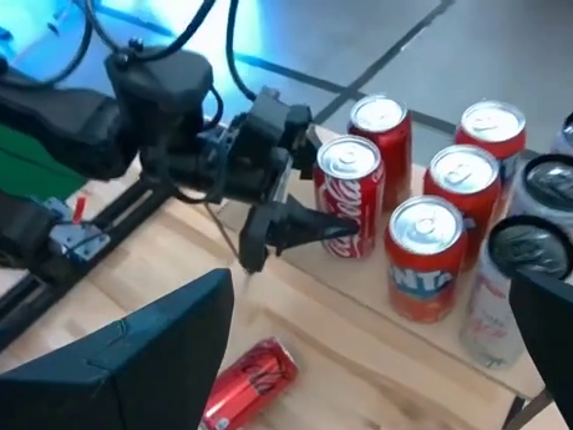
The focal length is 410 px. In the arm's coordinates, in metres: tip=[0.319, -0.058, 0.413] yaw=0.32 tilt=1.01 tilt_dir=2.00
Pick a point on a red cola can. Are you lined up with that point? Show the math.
Red cola can: pixel (461, 176)
Where the gripper would land if lowered straight down: below the picture
Gap right in the picture: about 0.058 m
Gap up in the picture: about 0.184 m
Picture right, in the arm's axes = (cos(yaw), sin(yaw)) = (cos(0.32), sin(0.32)) = (0.949, 0.315)
Picture up, in the arm's axes = (-sin(yaw), cos(yaw)) = (-0.315, 0.949)
Move = gap right * picture right + gap up * picture up = 0.058 * (0.949, 0.315) + 0.184 * (-0.315, 0.949) = (-0.003, 0.193) m
Goal = tip + move = (0.319, -0.058) + (-0.003, 0.193) = (0.316, 0.135) m
Length of the move = sqrt((-0.003)^2 + 0.193^2) = 0.193 m
Lined up (within 0.02 m)? 0.193 >= 0.02, so no
